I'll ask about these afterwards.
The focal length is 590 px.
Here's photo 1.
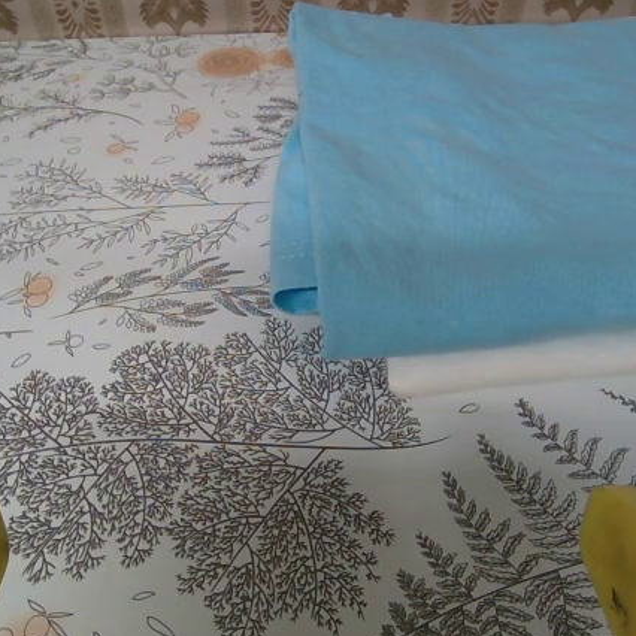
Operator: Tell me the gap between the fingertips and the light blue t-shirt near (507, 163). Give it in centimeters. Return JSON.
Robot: {"estimate_cm": 16.5}
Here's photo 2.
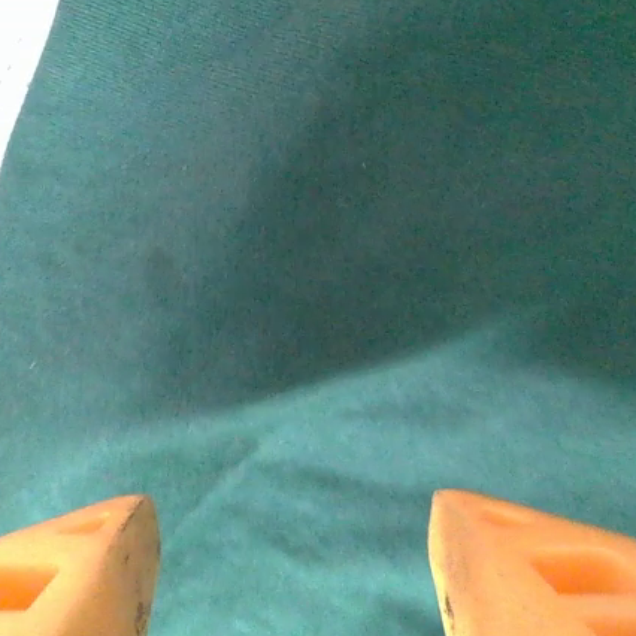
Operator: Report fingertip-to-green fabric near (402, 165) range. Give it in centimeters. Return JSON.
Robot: {"estimate_cm": 7.0}
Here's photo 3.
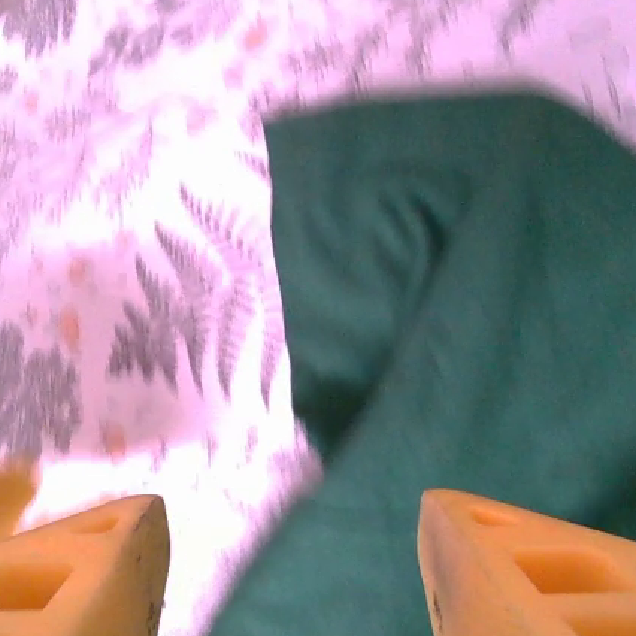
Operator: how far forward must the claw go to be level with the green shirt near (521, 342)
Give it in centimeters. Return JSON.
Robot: {"estimate_cm": 8.7}
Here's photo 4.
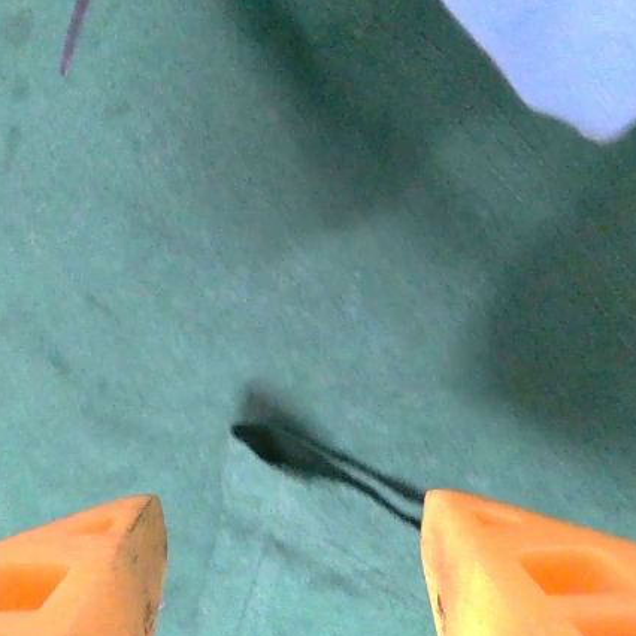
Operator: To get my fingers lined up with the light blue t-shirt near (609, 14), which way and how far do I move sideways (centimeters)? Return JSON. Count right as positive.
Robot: {"right_cm": 3.2}
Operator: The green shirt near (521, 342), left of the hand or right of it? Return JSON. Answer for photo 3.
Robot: {"estimate": "right"}
